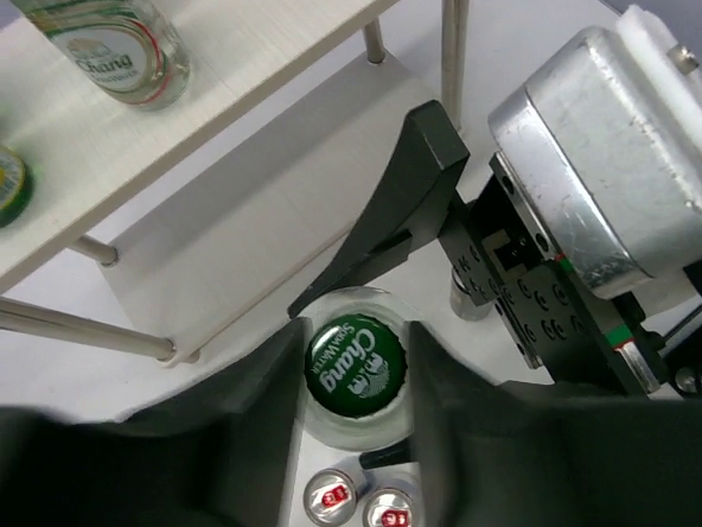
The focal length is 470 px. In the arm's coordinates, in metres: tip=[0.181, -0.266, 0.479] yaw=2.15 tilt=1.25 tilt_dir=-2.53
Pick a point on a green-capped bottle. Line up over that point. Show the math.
Green-capped bottle: pixel (357, 357)
Spot straight below the gripper: (357, 325)
Error right in the picture ~ 0.003 m
Error up in the picture ~ -0.014 m
Picture right, in the arm's axes = (cos(yaw), sin(yaw)) = (cos(2.15), sin(2.15)) = (-0.547, 0.837)
Picture up, in the arm's axes = (-sin(yaw), cos(yaw)) = (-0.837, -0.547)
Move = error right * picture right + error up * picture up = 0.003 * (-0.547, 0.837) + (-0.014) * (-0.837, -0.547) = (0.010, 0.010) m
New position = tip + move = (0.181, -0.266) + (0.010, 0.010) = (0.191, -0.256) m
Length of the move = sqrt(0.010**2 + 0.010**2) = 0.014 m
Lined up before moving (within 0.02 m)? 0.014 < 0.02, so yes
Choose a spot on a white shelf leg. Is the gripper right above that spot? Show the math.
White shelf leg: pixel (21, 318)
Spot straight below the gripper: (357, 325)
Error right in the picture ~ -0.291 m
Error up in the picture ~ 0.056 m
Picture right, in the arm's axes = (cos(yaw), sin(yaw)) = (cos(2.15), sin(2.15)) = (-0.547, 0.837)
Picture up, in the arm's axes = (-sin(yaw), cos(yaw)) = (-0.837, -0.547)
Move = error right * picture right + error up * picture up = -0.291 * (-0.547, 0.837) + 0.056 * (-0.837, -0.547) = (0.112, -0.274) m
New position = tip + move = (0.181, -0.266) + (0.112, -0.274) = (0.293, -0.540) m
Length of the move = sqrt(0.112**2 + (-0.274)**2) = 0.296 m
Lined up (within 0.02 m)? 0.296 >= 0.02, so no
